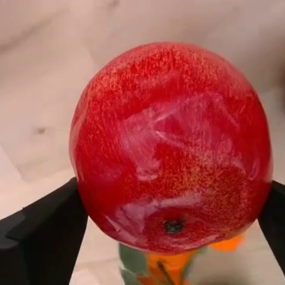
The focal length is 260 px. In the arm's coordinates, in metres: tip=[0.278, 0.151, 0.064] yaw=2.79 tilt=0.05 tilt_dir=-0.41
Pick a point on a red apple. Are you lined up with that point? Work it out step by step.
Red apple: pixel (172, 146)
Going straight down, the gripper lands at: (169, 189)
Gap right in the image ≈ -0.002 m
Gap up in the image ≈ 0.030 m
Image right, in the arm's axes = (cos(yaw), sin(yaw)) = (cos(2.79), sin(2.79)) = (-0.939, 0.344)
Image up, in the arm's axes = (-sin(yaw), cos(yaw)) = (-0.344, -0.939)
Move = gap right × image right + gap up × image up = -0.002 × (-0.939, 0.344) + 0.030 × (-0.344, -0.939) = (-0.008, -0.029) m
Goal = tip + move = (0.278, 0.151) + (-0.008, -0.029) = (0.270, 0.122) m
Length of the move = √((-0.008)² + (-0.029)²) = 0.030 m
Lined up (within 0.02 m)? 0.030 ≥ 0.02, so no
